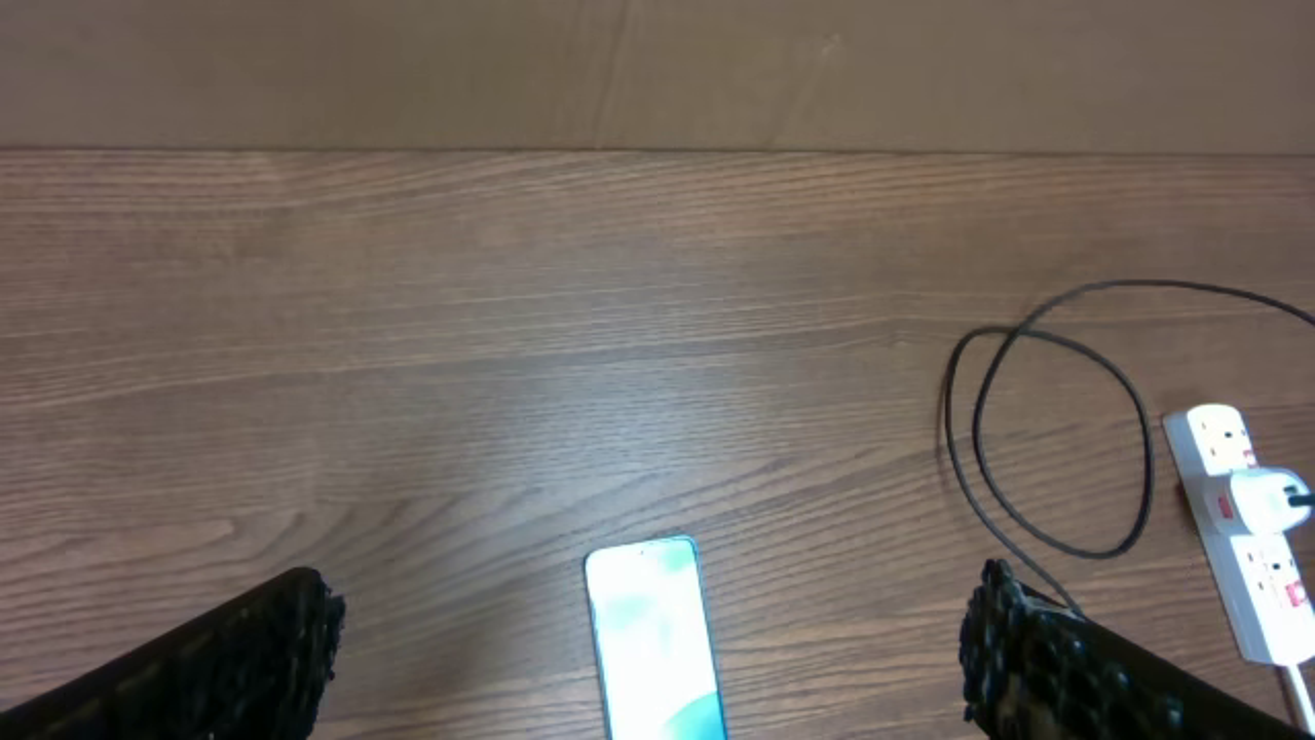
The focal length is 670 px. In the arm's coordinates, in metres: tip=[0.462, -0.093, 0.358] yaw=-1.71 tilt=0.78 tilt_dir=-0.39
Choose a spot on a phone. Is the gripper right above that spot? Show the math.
Phone: at (642, 576)
Spot straight below the gripper: (520, 576)
Offset right in the picture ~ 0.079 m
Offset up in the picture ~ 0.001 m
Picture right, in the arm's axes = (cos(yaw), sin(yaw)) = (cos(-1.71), sin(-1.71)) = (-0.139, -0.990)
Picture up, in the arm's axes = (-sin(yaw), cos(yaw)) = (0.990, -0.139)
Move = offset right * picture right + offset up * picture up = 0.079 * (-0.139, -0.990) + 0.001 * (0.990, -0.139) = (-0.010, -0.078) m
Target = tip + move = (0.462, -0.093) + (-0.010, -0.078) = (0.452, -0.171) m
Distance to move = sqrt((-0.010)**2 + (-0.078)**2) = 0.079 m
Lined up (within 0.02 m)? 0.079 >= 0.02, so no
